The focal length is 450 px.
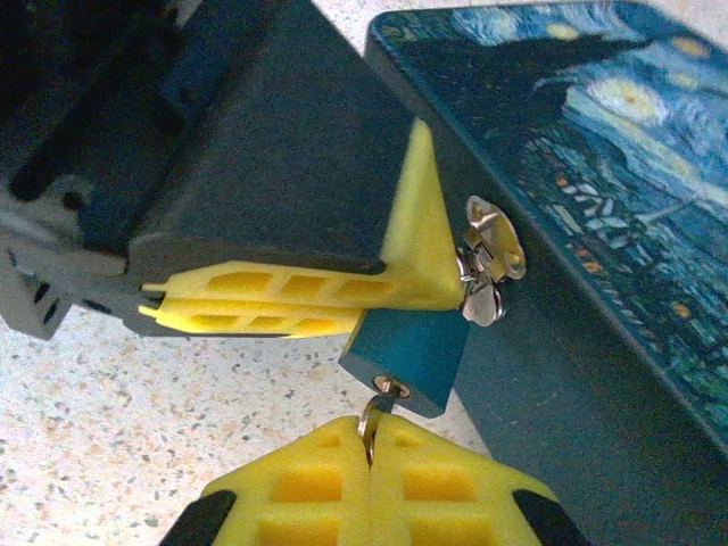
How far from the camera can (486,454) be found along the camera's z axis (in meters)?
0.155

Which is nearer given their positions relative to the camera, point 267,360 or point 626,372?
point 626,372

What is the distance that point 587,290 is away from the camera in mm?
91

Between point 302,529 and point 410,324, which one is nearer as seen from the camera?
point 302,529

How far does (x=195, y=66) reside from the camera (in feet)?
0.237

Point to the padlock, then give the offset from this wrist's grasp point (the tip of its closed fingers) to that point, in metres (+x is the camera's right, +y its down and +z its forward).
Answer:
[408,347], offset (0.007, -0.020, -0.001)

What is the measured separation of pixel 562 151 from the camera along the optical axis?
116 millimetres

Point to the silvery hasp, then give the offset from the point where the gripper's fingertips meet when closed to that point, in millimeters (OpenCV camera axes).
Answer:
(489, 265), offset (29, -37, 15)

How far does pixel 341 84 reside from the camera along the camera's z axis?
3.17 inches

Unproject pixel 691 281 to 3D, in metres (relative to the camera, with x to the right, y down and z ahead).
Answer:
(0.070, 0.001, 0.095)

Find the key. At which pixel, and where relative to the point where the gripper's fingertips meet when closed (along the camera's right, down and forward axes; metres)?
(366, 422), offset (-0.001, -0.006, -0.007)

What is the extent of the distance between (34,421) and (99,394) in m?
0.023

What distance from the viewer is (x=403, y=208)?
0.079 metres

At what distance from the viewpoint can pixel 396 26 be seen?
0.140 metres

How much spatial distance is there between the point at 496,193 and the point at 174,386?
5.33 inches

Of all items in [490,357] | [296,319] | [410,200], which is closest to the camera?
[410,200]

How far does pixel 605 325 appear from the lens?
89 millimetres

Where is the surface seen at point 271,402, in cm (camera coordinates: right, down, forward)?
(-3.5, 4.6, 16.5)

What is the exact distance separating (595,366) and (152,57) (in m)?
0.103
